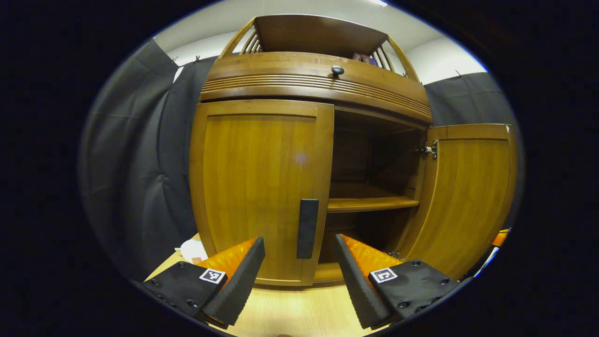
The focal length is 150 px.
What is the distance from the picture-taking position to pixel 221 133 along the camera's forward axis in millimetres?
240

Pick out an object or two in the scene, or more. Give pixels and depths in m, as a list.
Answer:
- wooden shoe cabinet [309,84]: 0.238 m
- shelf [372,203]: 0.292 m
- black vertical handle [307,228]: 0.254 m
- small round knob [337,70]: 0.225 m

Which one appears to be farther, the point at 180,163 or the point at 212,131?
the point at 180,163

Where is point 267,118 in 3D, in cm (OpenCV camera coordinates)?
(-5.4, -10.2, 24.3)

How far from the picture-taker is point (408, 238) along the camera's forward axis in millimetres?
303

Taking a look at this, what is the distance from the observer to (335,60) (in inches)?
9.34

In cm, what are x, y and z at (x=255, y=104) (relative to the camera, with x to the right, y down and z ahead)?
(-7.7, -13.3, 23.7)

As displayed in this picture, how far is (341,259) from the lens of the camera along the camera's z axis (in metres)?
0.106

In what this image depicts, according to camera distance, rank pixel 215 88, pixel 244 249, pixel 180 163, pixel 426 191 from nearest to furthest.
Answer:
1. pixel 244 249
2. pixel 215 88
3. pixel 426 191
4. pixel 180 163

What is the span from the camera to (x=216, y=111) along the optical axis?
0.764ft

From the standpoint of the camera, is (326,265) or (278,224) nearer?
(278,224)

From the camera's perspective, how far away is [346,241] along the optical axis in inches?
4.85

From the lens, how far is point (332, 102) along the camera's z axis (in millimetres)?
250

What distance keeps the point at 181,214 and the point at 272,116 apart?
0.983 meters

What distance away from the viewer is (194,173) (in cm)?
24.2

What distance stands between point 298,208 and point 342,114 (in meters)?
0.234

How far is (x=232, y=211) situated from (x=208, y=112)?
22.3 centimetres

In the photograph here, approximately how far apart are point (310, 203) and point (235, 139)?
0.185 meters
